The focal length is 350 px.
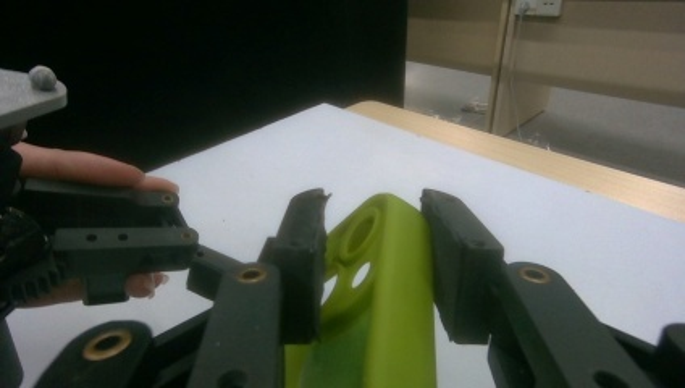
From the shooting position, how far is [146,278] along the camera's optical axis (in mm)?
150

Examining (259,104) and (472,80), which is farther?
(472,80)

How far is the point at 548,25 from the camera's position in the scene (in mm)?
1352

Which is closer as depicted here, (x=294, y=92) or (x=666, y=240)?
(x=666, y=240)

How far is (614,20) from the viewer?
1.203 m

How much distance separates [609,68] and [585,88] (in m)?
0.100

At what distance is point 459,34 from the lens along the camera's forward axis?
1628 mm

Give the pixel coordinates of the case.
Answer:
(372,243)

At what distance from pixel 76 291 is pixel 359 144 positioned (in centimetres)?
34.4

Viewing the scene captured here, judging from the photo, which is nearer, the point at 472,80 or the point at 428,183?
the point at 428,183

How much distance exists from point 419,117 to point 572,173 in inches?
9.05

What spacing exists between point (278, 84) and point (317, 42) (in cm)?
25.9

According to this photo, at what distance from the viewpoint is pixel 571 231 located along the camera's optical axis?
28.9cm

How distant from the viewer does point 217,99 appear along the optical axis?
3.263 ft

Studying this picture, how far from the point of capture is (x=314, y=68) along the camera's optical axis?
4.358 feet

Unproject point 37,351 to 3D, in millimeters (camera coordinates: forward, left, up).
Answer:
(235, 205, -106)

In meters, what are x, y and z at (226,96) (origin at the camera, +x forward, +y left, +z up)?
(1.021, 0.337, 0.286)

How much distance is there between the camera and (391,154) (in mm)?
423
